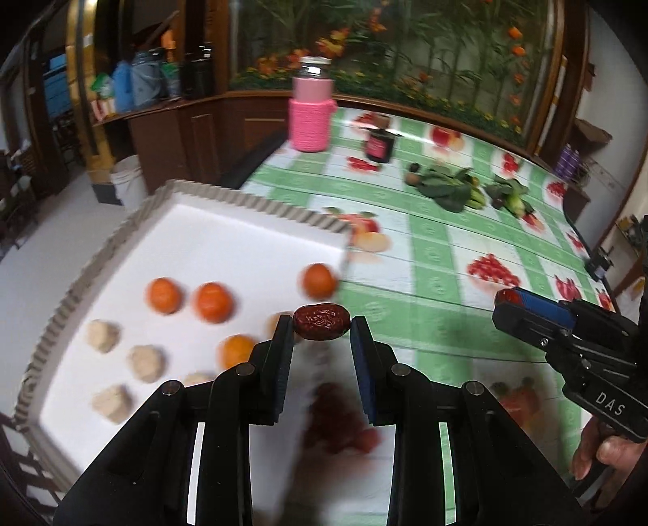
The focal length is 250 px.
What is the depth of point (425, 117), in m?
1.006
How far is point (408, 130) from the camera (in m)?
0.514
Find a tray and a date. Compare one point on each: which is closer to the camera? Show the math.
Tray: at (243, 200), depth ≈ 25.7 cm
Date: at (321, 322), depth ≈ 11.8 cm
Compare the depths: 11.8 < 25.7
Answer: date
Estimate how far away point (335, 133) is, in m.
0.533
